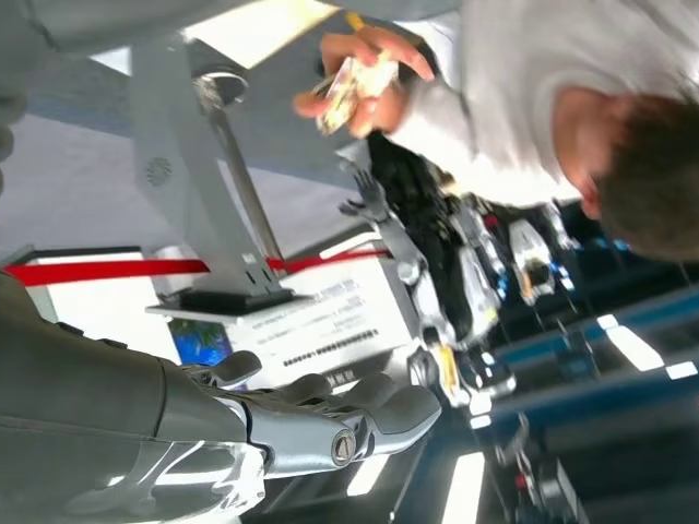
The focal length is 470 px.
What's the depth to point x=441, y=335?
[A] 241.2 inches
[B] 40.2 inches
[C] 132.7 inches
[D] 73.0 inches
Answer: [D] 73.0 inches
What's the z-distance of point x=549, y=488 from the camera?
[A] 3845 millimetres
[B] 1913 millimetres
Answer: [B] 1913 millimetres
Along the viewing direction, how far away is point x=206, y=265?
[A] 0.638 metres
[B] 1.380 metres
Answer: [B] 1.380 metres
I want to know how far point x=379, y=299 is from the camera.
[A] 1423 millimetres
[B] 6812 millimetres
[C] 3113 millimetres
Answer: [B] 6812 millimetres
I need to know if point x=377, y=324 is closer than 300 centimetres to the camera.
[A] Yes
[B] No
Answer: [B] No
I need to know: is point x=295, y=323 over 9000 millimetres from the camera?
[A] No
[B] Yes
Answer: [A] No
